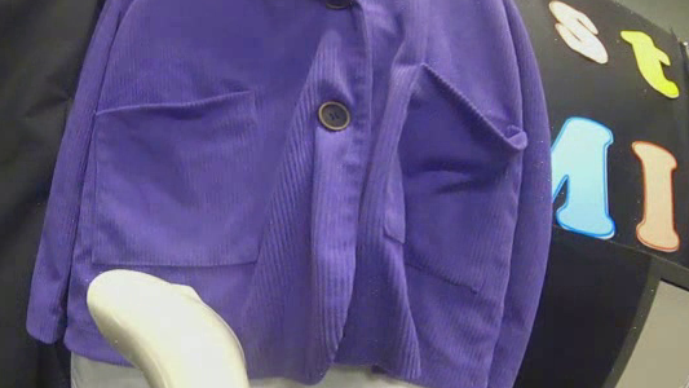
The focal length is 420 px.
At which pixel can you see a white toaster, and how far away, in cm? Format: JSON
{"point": null, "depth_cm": null}
